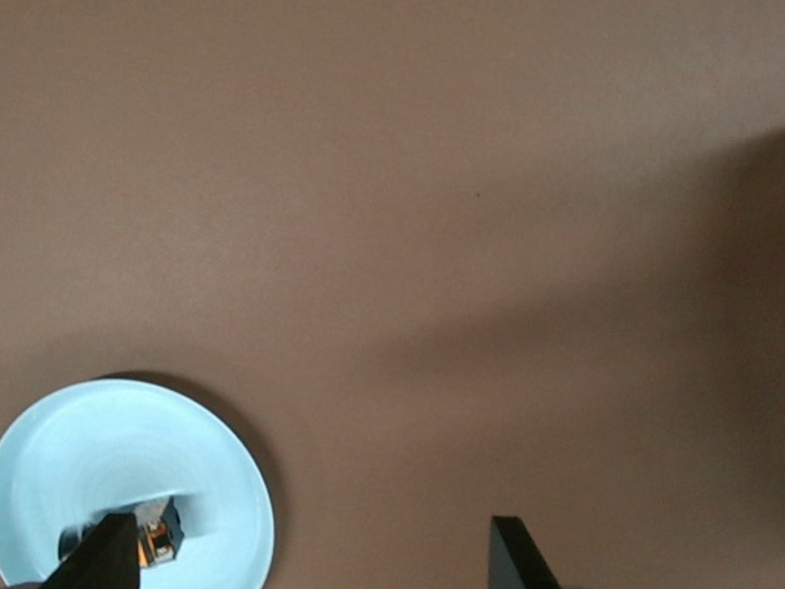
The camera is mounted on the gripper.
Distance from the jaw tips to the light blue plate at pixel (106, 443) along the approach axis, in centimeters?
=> Roughly 20.6 centimeters ahead of the tips.
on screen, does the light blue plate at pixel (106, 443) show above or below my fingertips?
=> In the shot, the light blue plate at pixel (106, 443) is above the fingertips.
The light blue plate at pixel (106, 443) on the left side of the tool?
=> Yes
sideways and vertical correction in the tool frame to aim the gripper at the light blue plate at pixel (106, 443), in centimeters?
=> It's 14.4 centimeters to the left and 3.1 centimeters down in the gripper's frame.
